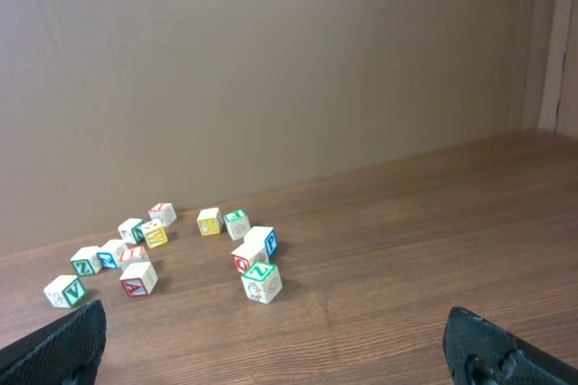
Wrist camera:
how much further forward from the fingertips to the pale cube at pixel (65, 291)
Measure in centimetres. 27.6 cm.
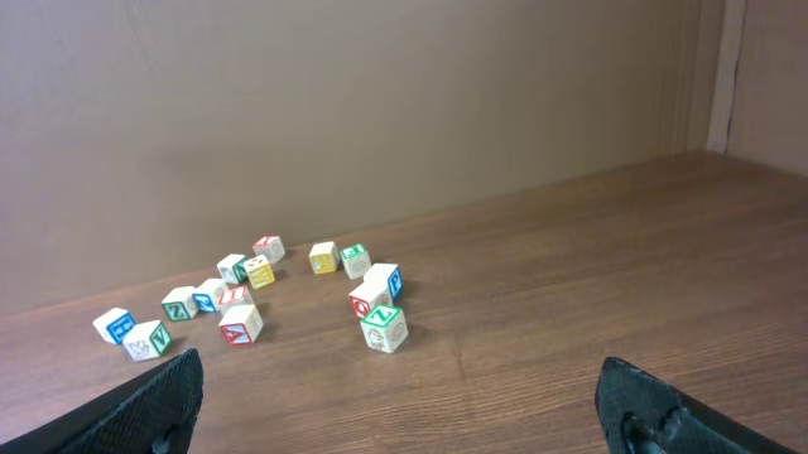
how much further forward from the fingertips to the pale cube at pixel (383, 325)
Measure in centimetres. 22.8 cm.
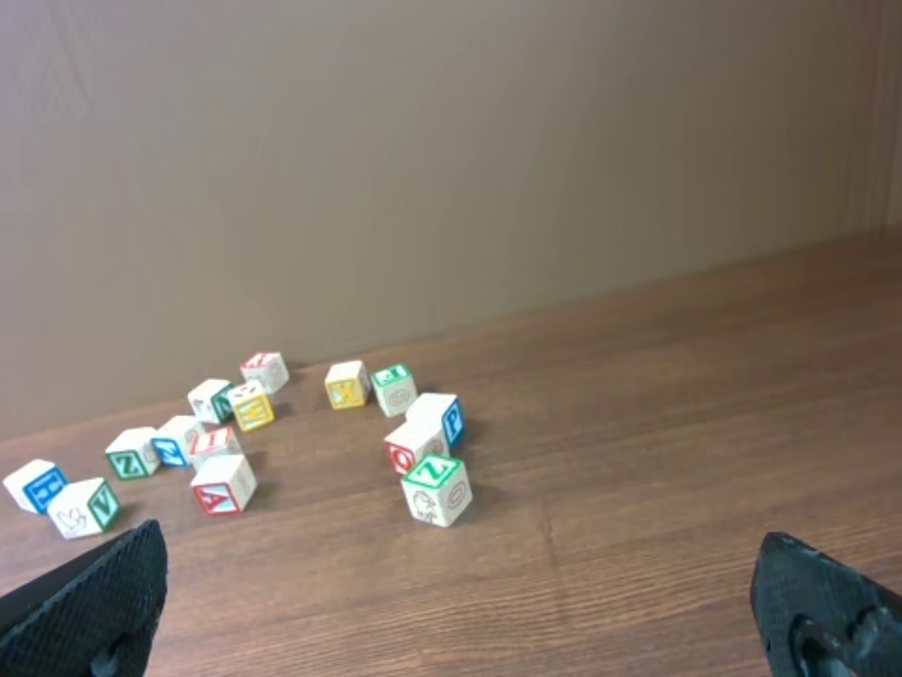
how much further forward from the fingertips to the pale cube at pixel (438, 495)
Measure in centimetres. 22.5 cm.
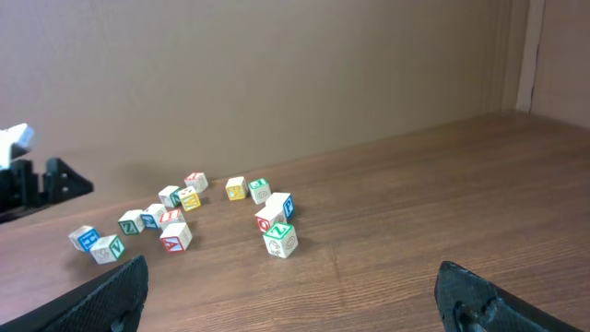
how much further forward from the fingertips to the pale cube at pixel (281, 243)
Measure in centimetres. 22.5 cm.
